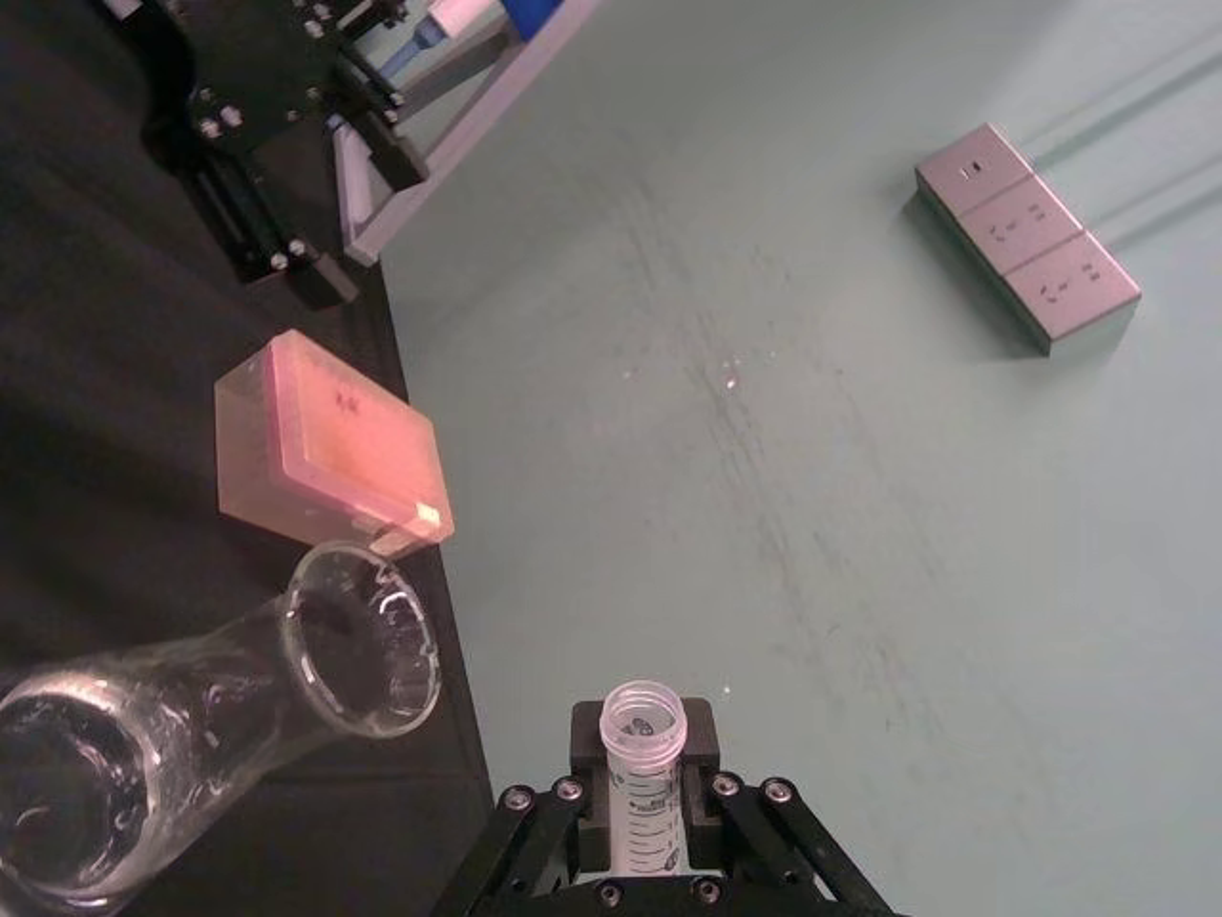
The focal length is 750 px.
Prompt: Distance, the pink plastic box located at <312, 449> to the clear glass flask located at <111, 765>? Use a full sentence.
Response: The pink plastic box located at <312, 449> and the clear glass flask located at <111, 765> are 19.3 cm apart.

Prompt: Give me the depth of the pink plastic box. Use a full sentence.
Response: The estimated depth of the pink plastic box from the camera is 34.6 cm.

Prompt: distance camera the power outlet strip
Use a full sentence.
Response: The power outlet strip appears at a camera distance of 70.7 cm.

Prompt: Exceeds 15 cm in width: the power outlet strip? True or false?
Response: false

